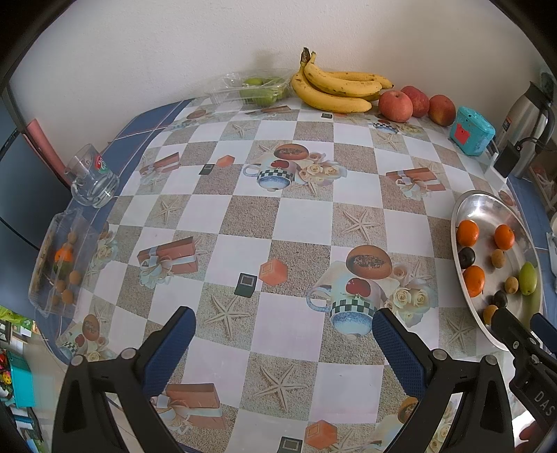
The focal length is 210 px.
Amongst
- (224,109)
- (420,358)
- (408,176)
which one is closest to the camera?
(420,358)

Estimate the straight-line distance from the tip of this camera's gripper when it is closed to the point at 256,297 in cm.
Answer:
8.8

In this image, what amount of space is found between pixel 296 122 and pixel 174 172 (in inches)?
9.08

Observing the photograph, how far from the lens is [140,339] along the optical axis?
19.8 cm

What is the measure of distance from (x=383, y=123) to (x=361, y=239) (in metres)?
0.270

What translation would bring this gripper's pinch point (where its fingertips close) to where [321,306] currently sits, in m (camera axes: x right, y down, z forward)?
(0.039, 0.025, 0.071)

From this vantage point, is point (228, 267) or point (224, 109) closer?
point (228, 267)

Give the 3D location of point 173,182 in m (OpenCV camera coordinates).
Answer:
(-0.177, -0.103, 0.305)

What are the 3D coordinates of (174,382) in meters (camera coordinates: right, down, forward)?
(-0.114, 0.146, 0.173)

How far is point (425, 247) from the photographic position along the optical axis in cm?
21.8

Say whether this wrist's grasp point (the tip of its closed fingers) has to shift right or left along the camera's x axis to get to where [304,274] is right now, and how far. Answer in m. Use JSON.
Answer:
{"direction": "right", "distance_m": 0.023}

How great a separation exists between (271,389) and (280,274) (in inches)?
4.65

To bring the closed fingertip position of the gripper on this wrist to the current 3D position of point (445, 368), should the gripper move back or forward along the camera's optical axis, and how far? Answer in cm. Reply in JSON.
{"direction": "back", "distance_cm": 7.8}

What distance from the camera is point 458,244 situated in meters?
0.210

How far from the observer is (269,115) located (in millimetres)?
360

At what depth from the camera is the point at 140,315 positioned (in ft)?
0.693

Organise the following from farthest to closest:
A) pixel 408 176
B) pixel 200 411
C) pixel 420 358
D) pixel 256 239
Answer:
pixel 408 176 → pixel 256 239 → pixel 200 411 → pixel 420 358

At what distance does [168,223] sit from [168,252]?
0.047 metres

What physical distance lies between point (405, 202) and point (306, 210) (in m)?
0.137

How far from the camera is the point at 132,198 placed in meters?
0.304

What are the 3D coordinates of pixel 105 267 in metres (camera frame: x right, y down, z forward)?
(-0.273, 0.033, 0.247)

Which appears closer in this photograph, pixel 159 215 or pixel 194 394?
pixel 194 394

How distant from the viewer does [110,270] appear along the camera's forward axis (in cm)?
24.4

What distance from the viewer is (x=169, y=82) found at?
0.431m

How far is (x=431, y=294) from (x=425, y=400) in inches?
7.67

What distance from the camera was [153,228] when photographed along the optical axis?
268 millimetres

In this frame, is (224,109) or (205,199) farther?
(224,109)
